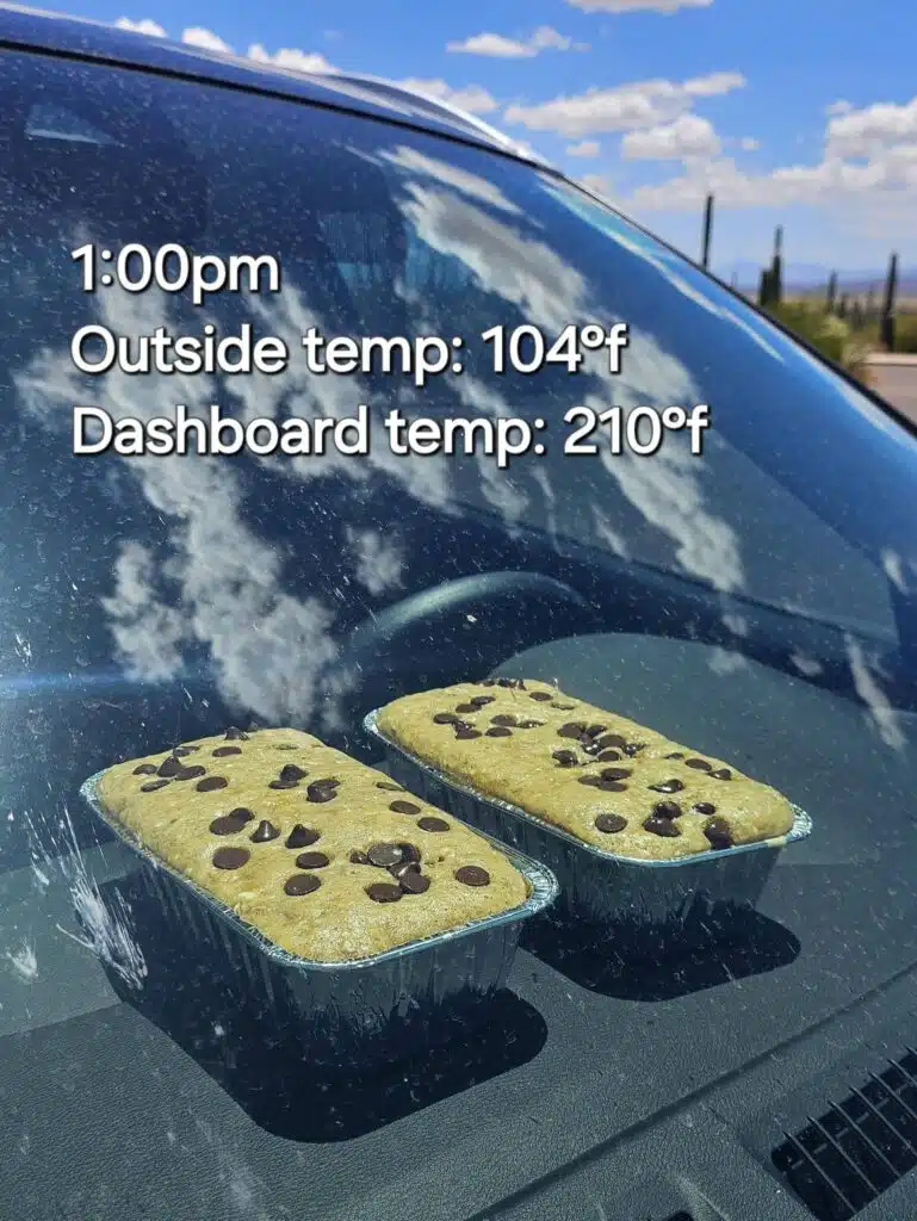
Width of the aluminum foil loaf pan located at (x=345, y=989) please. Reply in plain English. The aluminum foil loaf pan located at (x=345, y=989): about 134 mm.
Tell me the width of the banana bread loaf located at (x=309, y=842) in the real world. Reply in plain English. About 96 mm.
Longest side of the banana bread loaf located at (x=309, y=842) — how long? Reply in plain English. Probably 210 mm.
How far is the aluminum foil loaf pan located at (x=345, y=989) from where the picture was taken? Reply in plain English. 900 mm or so.
